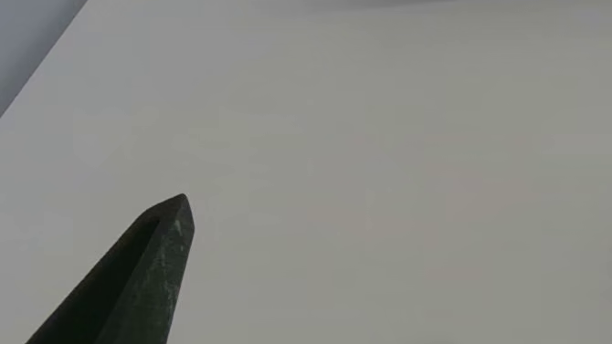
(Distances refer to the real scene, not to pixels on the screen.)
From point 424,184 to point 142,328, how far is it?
0.620 ft

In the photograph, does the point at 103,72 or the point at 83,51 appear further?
the point at 83,51

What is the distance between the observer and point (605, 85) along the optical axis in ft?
0.987

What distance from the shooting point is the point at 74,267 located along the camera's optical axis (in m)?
0.264

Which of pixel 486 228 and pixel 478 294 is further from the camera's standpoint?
pixel 486 228

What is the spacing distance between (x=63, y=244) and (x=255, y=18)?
222mm

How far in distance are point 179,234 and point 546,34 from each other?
0.304 metres

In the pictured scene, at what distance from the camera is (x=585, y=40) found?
13.30 inches

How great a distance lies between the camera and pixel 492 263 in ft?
0.728

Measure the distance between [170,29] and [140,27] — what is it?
0.086ft

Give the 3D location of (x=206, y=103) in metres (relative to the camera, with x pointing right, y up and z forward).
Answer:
(-0.056, 0.038, 0.353)

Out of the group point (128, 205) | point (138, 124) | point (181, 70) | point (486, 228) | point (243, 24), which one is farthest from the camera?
point (243, 24)

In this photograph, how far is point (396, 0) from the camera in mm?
419

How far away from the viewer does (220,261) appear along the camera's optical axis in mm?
250

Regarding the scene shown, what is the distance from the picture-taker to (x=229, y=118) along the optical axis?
33.7 cm

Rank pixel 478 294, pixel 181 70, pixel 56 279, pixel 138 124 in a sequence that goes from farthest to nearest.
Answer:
pixel 181 70 → pixel 138 124 → pixel 56 279 → pixel 478 294

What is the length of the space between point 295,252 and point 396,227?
0.044 m

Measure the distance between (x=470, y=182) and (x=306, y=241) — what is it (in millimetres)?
78

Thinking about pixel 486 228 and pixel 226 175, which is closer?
pixel 486 228

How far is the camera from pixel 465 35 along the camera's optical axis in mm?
367

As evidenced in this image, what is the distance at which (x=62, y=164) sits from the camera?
32.9cm

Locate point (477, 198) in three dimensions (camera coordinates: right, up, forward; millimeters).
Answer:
(75, -12, 252)

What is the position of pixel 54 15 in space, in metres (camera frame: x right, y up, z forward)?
(-0.188, 0.117, 0.478)
